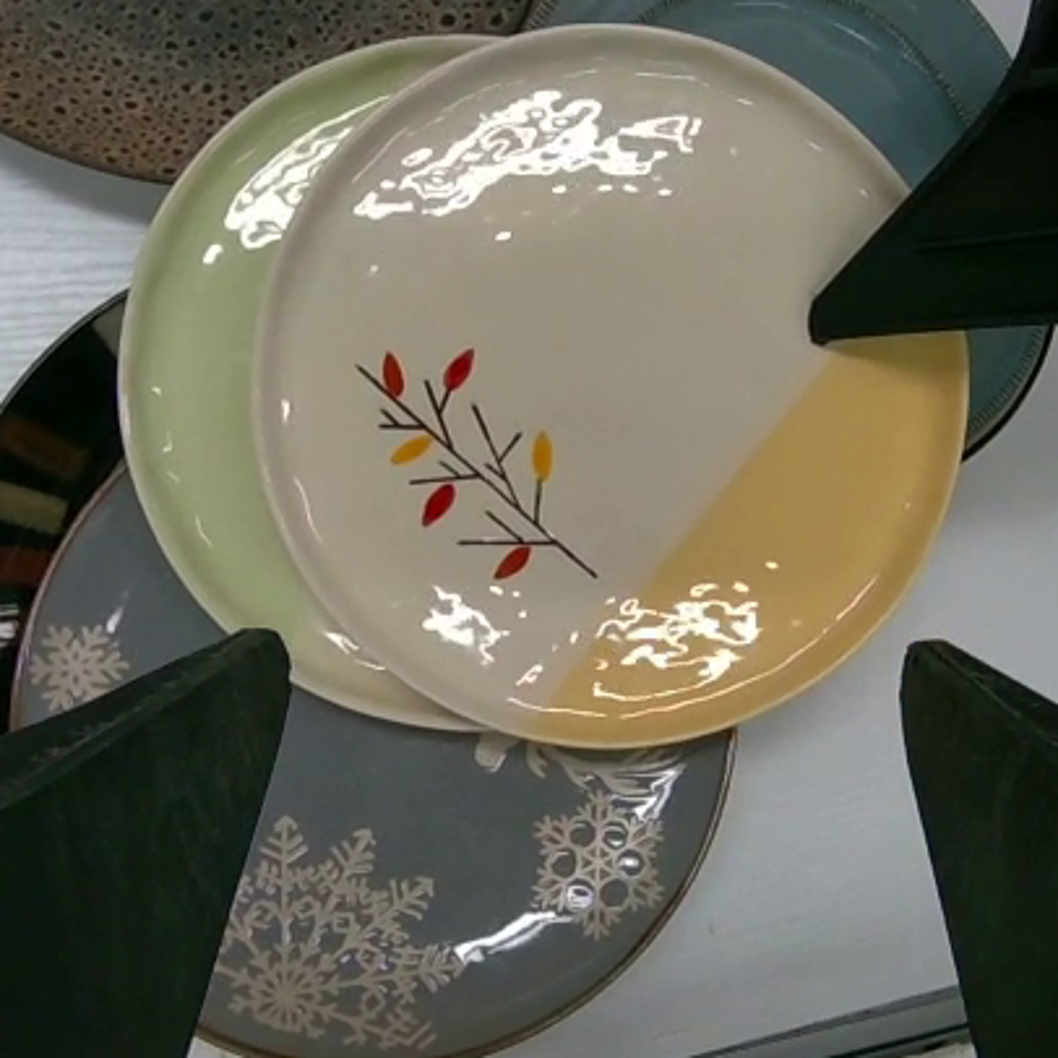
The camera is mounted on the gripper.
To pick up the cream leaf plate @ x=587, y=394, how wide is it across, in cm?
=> 17.0cm.
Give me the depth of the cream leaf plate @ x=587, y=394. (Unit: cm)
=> 30.7cm.
